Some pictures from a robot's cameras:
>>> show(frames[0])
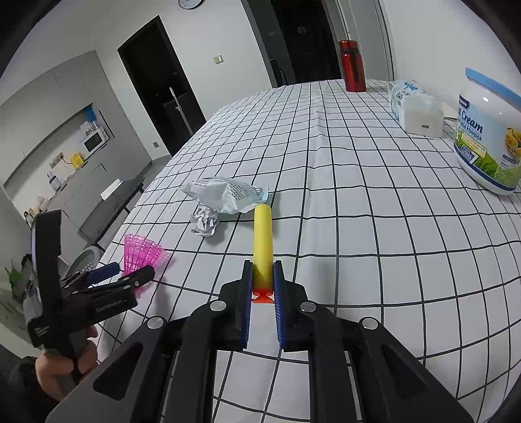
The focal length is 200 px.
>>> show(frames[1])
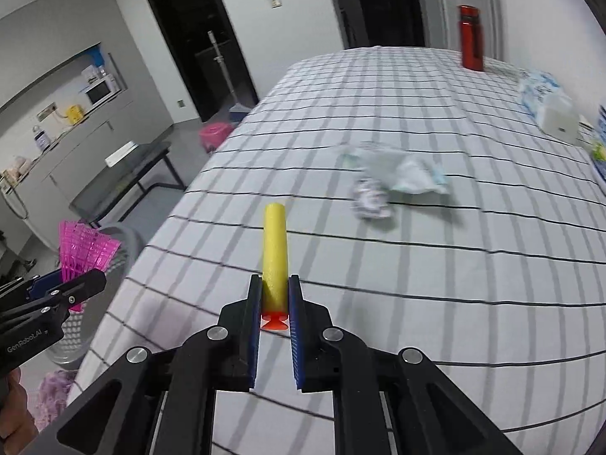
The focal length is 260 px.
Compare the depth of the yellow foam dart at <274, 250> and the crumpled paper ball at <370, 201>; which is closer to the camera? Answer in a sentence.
The yellow foam dart is closer to the camera.
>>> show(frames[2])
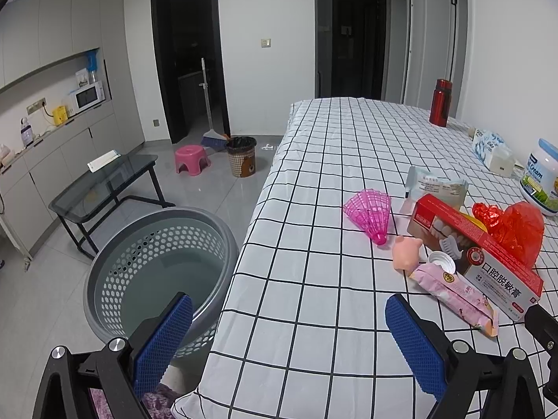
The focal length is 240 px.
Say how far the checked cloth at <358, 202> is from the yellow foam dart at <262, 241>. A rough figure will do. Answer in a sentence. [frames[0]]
The distance is about 5 inches.
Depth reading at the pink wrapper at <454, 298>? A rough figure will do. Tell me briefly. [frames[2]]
8 inches.
